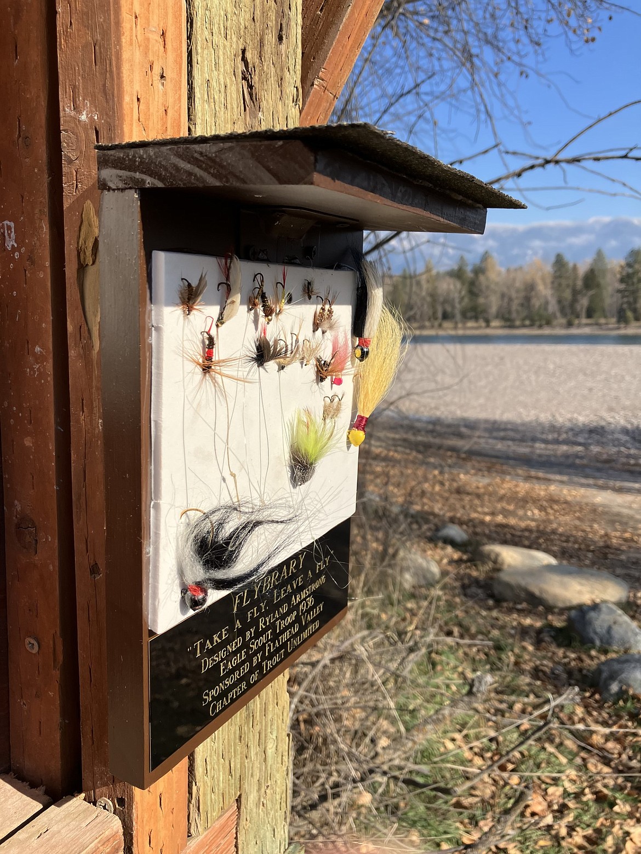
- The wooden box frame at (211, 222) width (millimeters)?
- Something like 179mm.
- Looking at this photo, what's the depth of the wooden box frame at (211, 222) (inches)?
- Close to 18.2in.
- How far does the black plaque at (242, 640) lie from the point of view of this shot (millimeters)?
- Estimated at 530mm.
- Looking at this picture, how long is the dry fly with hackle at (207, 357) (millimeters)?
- 32mm, roughly.
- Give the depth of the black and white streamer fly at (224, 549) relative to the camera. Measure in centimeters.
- It's 48.6cm away.
